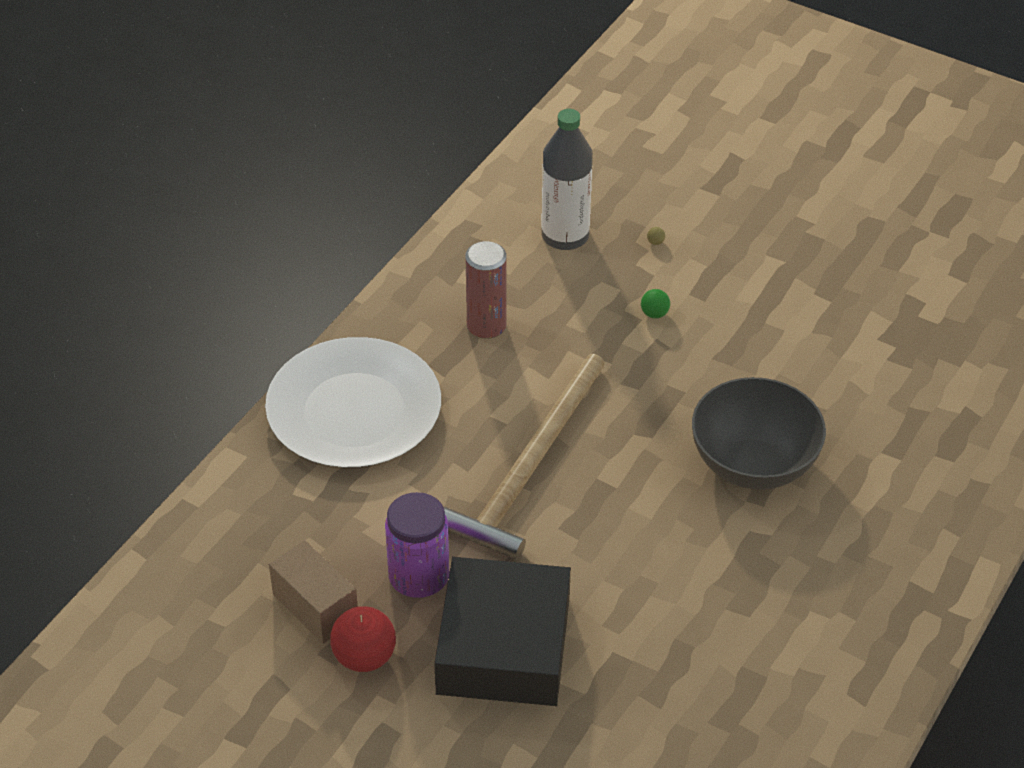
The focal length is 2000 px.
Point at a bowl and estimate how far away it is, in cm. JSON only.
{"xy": [758, 432], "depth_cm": 253.9}
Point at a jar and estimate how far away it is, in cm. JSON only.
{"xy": [417, 545], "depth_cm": 229.4}
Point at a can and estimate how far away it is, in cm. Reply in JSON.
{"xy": [486, 289], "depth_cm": 258.6}
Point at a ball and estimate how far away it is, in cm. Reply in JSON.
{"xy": [656, 235], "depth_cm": 276.4}
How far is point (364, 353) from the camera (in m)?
2.62
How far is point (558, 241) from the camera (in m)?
2.77
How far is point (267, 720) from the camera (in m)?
2.25
